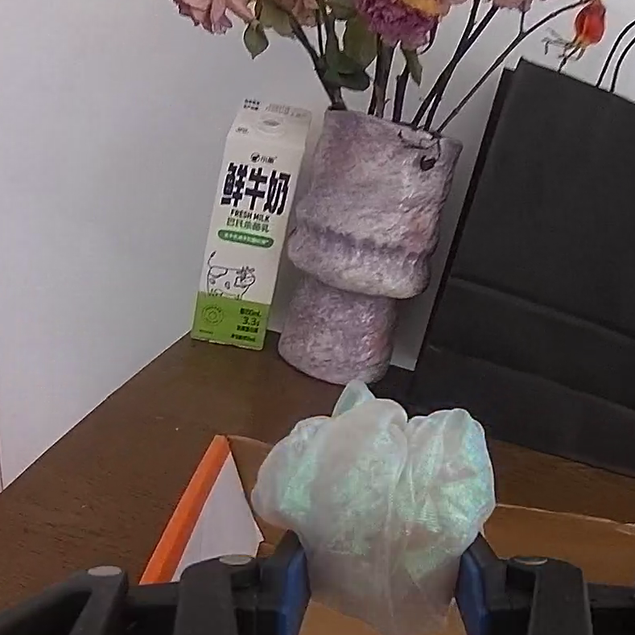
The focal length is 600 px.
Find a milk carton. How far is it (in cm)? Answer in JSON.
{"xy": [266, 139], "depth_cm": 49.4}
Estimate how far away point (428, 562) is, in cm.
11.9
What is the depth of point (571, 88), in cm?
44.3
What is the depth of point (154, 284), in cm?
66.0
